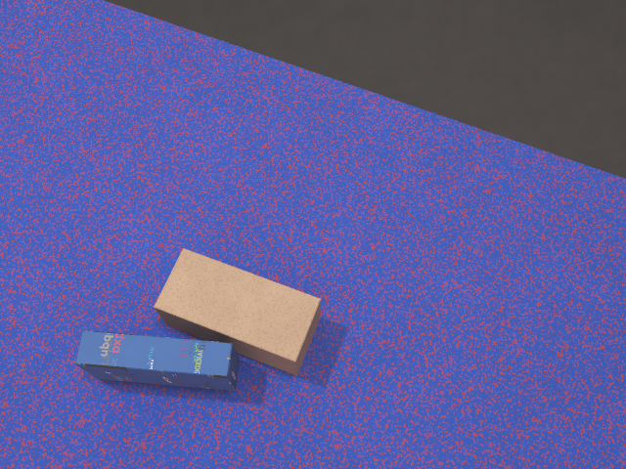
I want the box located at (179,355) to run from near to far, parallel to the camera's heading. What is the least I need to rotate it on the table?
around 85 degrees
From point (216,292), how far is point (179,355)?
around 6.0 centimeters
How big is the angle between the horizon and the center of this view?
around 67 degrees
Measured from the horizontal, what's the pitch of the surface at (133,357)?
around 0 degrees
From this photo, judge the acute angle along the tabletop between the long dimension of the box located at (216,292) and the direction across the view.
around 21 degrees
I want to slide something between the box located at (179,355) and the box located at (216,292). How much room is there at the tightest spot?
around 0.5 centimeters
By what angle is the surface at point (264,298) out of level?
around 0 degrees
